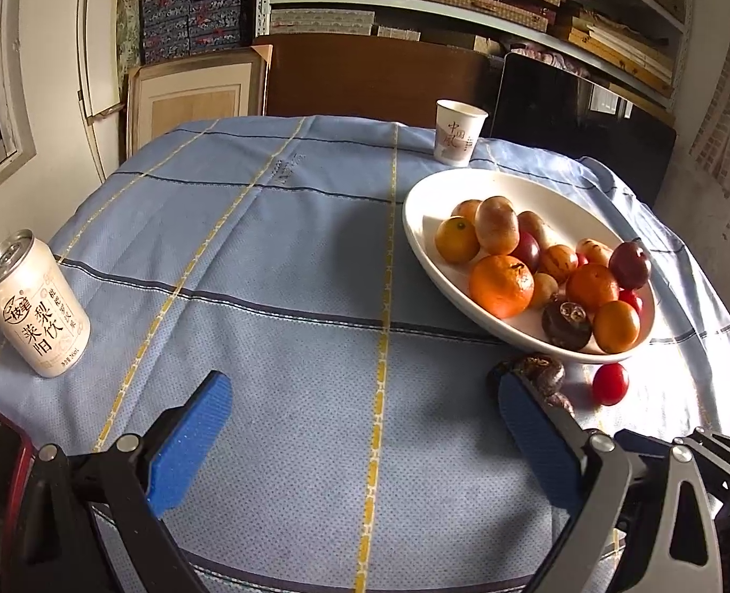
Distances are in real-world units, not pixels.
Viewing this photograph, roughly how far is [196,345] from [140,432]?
0.226 feet

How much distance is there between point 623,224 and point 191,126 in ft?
2.357

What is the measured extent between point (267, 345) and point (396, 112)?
117.0 cm

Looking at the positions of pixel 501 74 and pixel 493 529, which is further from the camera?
pixel 501 74

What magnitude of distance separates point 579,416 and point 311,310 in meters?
0.200

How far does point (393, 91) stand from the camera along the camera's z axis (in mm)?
1048

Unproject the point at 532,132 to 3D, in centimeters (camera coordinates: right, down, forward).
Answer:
(63.8, -61.7, 102.0)

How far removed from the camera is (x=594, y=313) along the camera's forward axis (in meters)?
0.205

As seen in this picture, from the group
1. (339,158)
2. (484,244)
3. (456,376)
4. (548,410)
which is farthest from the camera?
(339,158)

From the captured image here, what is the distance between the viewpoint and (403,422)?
17.2 cm

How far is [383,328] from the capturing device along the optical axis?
0.708ft

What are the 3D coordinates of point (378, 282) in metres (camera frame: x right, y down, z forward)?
(0.010, -0.010, 0.245)

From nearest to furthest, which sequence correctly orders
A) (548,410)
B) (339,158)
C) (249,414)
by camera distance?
1. (548,410)
2. (249,414)
3. (339,158)

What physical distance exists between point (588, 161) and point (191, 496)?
808 mm

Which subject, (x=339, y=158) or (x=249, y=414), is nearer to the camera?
(x=249, y=414)

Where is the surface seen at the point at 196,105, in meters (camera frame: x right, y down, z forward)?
(-0.649, -0.725, 0.986)

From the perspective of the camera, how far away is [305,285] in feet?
0.775

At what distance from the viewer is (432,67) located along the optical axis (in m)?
0.974

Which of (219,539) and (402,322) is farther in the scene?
(402,322)

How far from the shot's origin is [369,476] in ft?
0.492

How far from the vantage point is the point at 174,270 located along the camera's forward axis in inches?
9.13

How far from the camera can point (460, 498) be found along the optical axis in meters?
0.143

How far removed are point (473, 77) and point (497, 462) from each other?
1.267 meters
